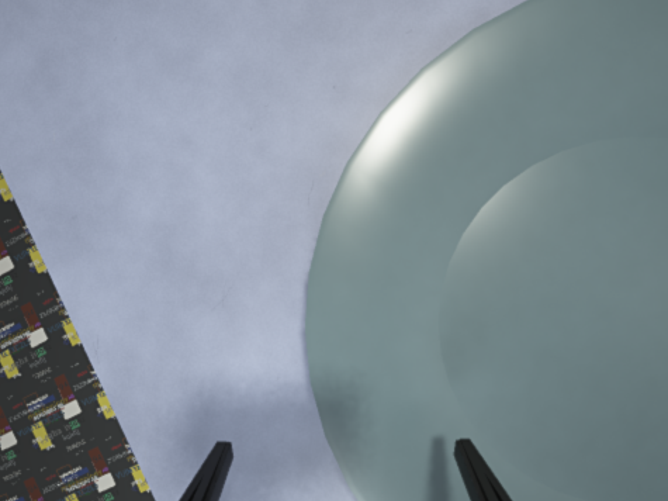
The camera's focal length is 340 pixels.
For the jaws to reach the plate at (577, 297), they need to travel 9.4 centimeters right, 4.2 centimeters up and 3.5 centimeters forward.
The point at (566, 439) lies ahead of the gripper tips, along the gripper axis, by 1.6 centimeters.
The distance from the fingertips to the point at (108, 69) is 19.3 centimeters.
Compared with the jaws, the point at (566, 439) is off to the right.
